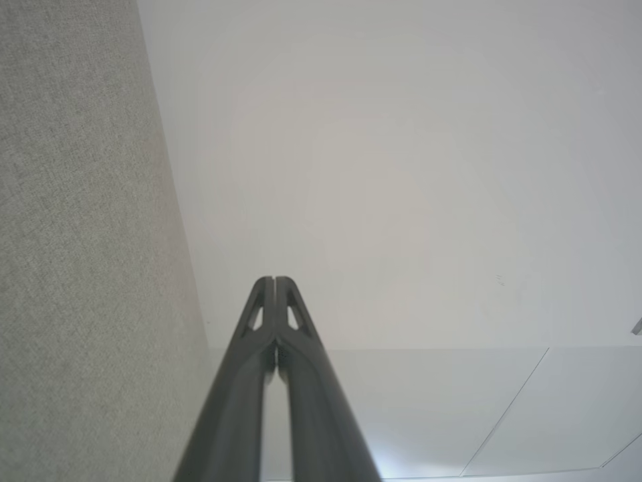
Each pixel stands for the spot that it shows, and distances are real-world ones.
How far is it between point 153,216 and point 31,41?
6.90 inches

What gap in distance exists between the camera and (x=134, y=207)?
0.864 feet

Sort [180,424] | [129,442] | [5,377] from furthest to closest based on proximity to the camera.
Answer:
[180,424] → [129,442] → [5,377]

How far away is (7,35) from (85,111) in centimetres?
6.6

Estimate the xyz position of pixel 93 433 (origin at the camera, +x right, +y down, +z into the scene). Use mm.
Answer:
(-156, 134, 208)

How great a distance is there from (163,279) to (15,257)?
0.184 m

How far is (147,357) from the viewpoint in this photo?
11.20 inches

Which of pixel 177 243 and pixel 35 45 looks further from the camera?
pixel 177 243

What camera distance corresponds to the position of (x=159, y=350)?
0.312m

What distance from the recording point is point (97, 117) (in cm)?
21.2

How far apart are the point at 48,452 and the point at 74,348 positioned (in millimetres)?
59

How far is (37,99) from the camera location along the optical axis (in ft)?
0.503

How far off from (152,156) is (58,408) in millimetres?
227

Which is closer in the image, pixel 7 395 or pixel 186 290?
pixel 7 395

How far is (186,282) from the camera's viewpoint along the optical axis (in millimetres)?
400

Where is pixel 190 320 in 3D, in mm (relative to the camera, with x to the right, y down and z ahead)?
(-172, 106, 418)

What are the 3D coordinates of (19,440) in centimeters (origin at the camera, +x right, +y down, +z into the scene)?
(-15.5, 10.5, 14.8)

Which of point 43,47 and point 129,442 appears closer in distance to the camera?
point 43,47

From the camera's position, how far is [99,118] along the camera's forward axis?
0.214 m

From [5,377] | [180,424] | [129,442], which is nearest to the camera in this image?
[5,377]

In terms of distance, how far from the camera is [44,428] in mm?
164

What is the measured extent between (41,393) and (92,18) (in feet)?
0.810

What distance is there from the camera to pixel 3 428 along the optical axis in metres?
0.139
